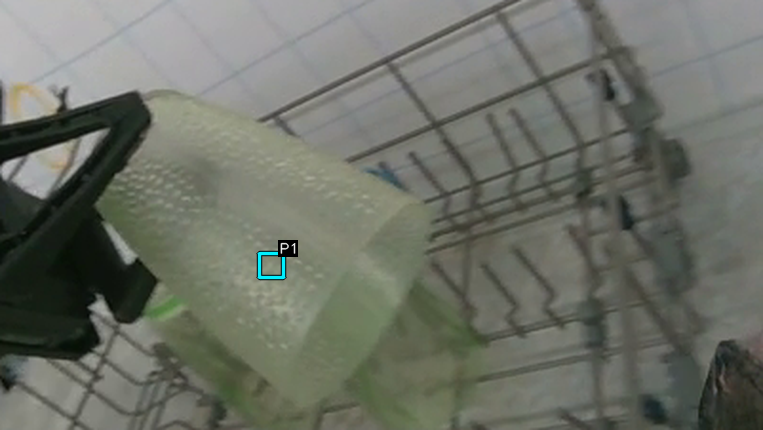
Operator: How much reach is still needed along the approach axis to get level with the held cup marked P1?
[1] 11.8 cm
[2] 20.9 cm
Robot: [1] 11.8 cm
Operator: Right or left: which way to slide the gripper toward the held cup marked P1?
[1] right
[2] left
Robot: [2] left
